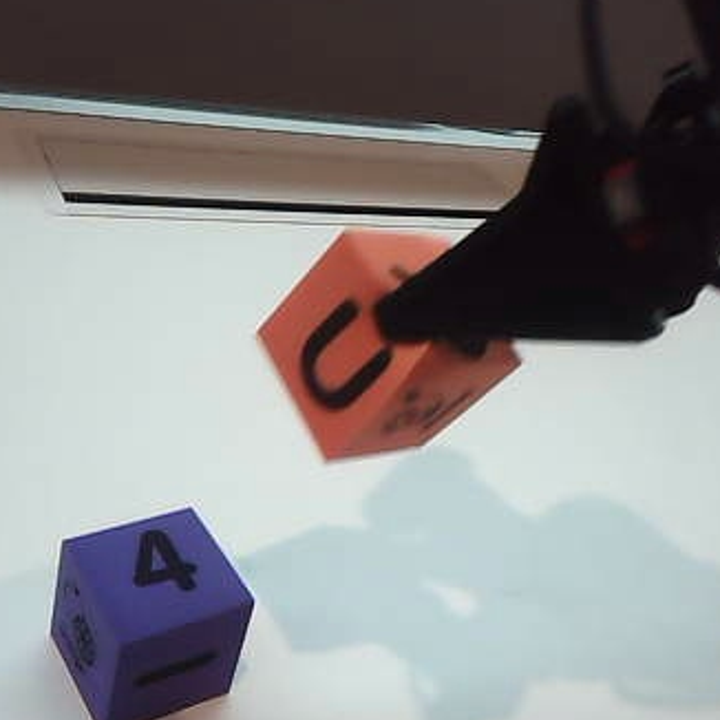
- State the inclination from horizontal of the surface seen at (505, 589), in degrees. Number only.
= 0
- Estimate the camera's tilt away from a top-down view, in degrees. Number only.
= 58
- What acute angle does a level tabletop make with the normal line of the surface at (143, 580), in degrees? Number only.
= 89
